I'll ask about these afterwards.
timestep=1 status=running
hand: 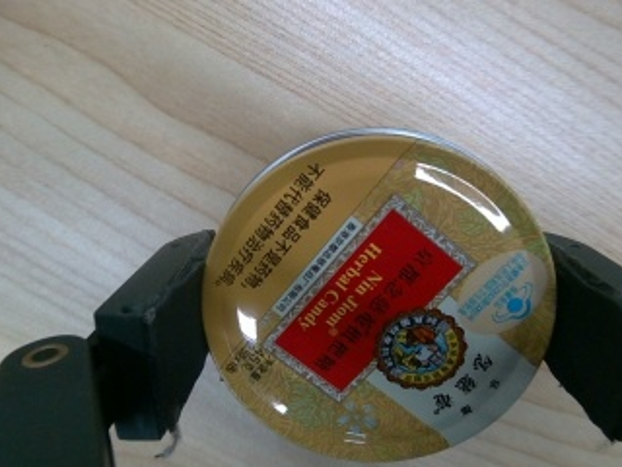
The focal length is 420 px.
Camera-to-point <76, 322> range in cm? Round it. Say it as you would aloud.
Thirteen centimetres.

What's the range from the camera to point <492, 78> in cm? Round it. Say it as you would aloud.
Ten centimetres.

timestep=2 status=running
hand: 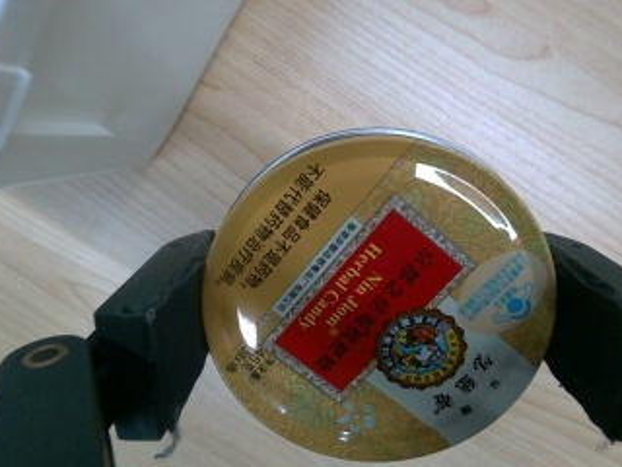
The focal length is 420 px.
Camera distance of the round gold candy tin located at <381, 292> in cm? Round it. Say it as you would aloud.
Eight centimetres.

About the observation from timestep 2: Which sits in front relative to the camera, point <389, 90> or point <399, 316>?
Point <399, 316>.

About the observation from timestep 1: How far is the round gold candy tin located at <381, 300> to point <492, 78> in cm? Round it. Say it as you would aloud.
Six centimetres.

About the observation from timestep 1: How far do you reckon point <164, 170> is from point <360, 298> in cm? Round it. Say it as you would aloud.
Seven centimetres.

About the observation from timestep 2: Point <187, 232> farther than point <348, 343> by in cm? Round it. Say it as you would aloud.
Fourteen centimetres.

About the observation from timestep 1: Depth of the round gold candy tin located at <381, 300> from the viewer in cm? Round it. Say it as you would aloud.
Eight centimetres.

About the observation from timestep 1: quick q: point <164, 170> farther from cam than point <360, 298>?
Yes.

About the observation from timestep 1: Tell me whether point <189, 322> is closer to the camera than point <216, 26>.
Yes.

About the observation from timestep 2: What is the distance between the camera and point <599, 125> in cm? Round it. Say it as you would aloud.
Nineteen centimetres.

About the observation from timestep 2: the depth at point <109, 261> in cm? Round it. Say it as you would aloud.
Twenty-two centimetres.

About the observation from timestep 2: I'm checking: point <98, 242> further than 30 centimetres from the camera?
No.

